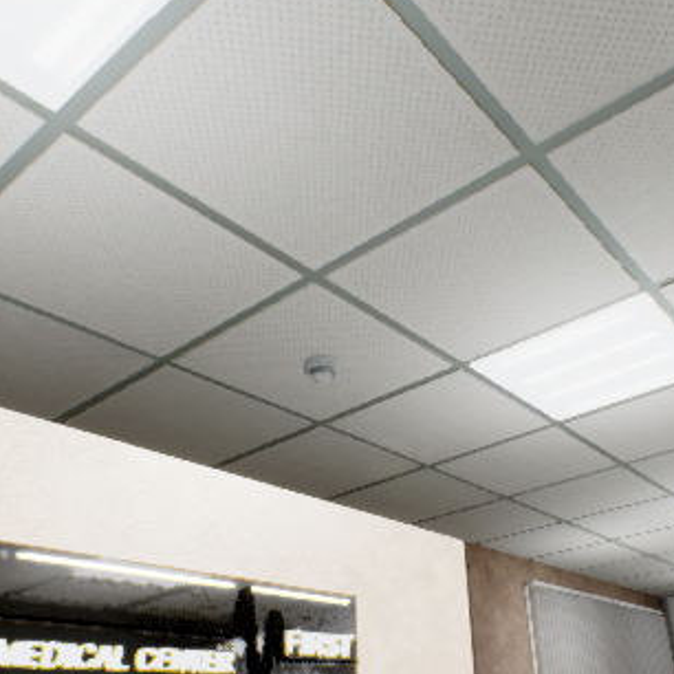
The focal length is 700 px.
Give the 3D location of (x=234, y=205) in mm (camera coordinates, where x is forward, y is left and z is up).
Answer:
(2551, 323, 431)

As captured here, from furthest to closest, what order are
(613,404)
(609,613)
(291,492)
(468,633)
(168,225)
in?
(609,613) → (468,633) → (291,492) → (613,404) → (168,225)

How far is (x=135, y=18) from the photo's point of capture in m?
1.98

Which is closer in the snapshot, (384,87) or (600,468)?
(384,87)

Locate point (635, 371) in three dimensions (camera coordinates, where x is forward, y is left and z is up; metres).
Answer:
(3.51, -1.58, -0.18)

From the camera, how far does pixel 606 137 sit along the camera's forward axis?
2.20m

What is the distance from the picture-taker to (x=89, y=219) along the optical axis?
264 cm

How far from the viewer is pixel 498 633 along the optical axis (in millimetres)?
6280

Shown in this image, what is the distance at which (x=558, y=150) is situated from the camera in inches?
89.0

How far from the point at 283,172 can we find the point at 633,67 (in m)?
1.12

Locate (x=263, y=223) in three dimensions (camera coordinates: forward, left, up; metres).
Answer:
(2.62, 0.24, 0.39)

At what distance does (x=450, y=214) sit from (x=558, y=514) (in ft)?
13.2

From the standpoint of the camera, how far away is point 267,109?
2.19 m

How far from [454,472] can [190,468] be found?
1.74m

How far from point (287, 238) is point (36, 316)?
3.86ft

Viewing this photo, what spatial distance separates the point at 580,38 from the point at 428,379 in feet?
6.63

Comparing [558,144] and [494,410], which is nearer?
[558,144]

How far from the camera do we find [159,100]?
7.19 feet

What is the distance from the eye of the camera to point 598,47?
76.4 inches

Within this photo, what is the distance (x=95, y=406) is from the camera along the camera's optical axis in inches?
153

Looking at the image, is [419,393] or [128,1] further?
[419,393]

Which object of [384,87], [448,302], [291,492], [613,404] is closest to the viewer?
[384,87]

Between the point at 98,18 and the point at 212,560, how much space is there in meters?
3.28
